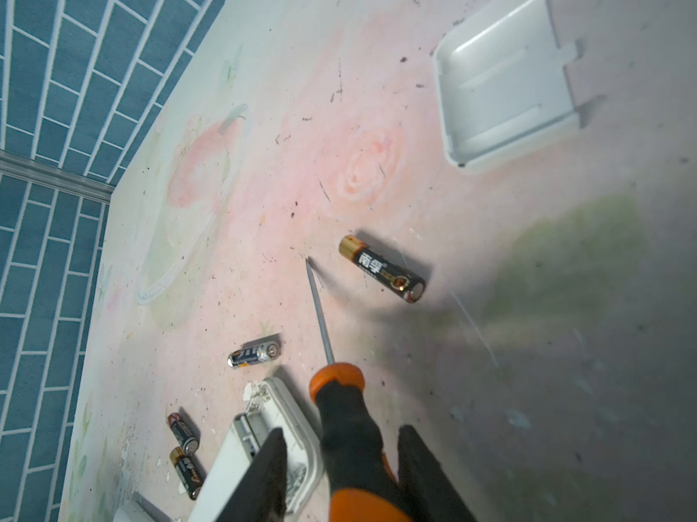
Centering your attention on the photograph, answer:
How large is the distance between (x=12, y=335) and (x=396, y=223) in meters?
0.752

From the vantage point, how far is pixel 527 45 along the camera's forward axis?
11.0cm

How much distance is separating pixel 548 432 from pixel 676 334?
3.8 cm

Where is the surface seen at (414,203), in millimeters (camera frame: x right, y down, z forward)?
(28, -22, 127)

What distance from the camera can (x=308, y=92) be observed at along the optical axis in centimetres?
19.7

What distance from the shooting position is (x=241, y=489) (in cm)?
6.6

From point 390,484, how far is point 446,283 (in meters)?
0.067

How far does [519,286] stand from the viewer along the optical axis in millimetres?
96

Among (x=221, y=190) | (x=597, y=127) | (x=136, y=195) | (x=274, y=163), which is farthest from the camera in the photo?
(x=136, y=195)

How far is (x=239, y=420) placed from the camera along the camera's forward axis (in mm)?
155

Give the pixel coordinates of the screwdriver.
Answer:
(336, 378)

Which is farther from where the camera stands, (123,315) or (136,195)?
(136,195)

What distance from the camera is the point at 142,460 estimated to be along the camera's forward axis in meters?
0.266

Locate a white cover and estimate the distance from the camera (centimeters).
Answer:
(505, 86), 11.2 centimeters

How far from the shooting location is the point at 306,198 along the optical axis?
177mm

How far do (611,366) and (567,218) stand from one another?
4.0cm

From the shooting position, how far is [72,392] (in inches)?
21.58

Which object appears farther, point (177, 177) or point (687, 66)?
point (177, 177)

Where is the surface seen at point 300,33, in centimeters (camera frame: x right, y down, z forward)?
(-3.5, -15.5, 22.0)
